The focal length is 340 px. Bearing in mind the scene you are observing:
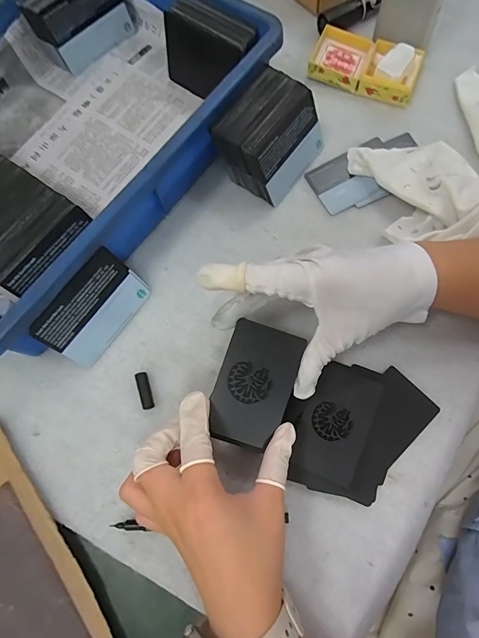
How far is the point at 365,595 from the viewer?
0.218m

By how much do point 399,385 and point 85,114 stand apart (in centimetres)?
40.8

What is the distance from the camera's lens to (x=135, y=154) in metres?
0.377

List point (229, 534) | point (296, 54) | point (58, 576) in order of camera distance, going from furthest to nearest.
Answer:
point (296, 54) > point (58, 576) > point (229, 534)

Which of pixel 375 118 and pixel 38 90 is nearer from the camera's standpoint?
pixel 375 118

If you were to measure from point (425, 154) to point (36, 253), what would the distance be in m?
0.349

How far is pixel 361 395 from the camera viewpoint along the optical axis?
263 millimetres

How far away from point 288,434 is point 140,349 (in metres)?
0.152

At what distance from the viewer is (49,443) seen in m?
0.286

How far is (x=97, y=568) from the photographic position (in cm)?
24.8

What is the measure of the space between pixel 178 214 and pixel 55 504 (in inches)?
10.75

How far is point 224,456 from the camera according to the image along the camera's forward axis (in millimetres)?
272

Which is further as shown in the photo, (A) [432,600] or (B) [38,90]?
(B) [38,90]

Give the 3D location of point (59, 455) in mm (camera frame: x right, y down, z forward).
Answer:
(-144, 113, 281)

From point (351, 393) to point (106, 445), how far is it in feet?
0.670

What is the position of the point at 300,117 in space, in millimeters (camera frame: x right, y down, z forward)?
(56, -174, 328)

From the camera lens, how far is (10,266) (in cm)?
29.1

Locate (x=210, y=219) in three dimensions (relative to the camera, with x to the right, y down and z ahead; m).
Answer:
(-0.025, -0.090, 0.346)

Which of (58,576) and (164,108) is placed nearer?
(58,576)

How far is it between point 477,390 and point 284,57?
39.7 cm

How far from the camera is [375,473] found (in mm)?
243

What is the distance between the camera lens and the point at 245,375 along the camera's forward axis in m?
0.248

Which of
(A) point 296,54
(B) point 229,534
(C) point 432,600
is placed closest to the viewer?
(B) point 229,534
